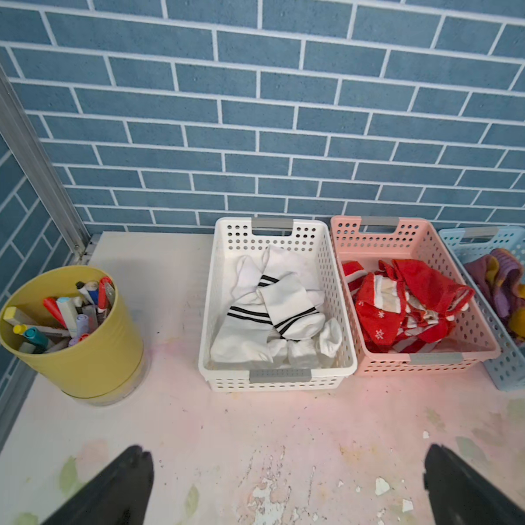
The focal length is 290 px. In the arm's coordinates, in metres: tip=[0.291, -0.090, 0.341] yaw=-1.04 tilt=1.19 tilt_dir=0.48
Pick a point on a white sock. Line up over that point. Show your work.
White sock: pixel (297, 320)
Going straight down, the gripper lands at: (255, 524)
Gap right in the image ≈ 0.052 m
Gap up in the image ≈ 0.257 m
Image right, in the arm's axes = (cos(yaw), sin(yaw)) = (cos(-1.04), sin(-1.04)) = (0.506, -0.862)
Image up, in the arm's axes = (-sin(yaw), cos(yaw)) = (0.862, 0.506)
Move = gap right × image right + gap up × image up = 0.052 × (0.506, -0.862) + 0.257 × (0.862, 0.506) = (0.248, 0.085) m
Goal = tip + move = (0.291, -0.090) + (0.248, 0.085) = (0.539, -0.005) m
Distance to move = √(0.248² + 0.085²) = 0.262 m
Lined up before moving (within 0.02 m)? 0.262 ≥ 0.02, so no
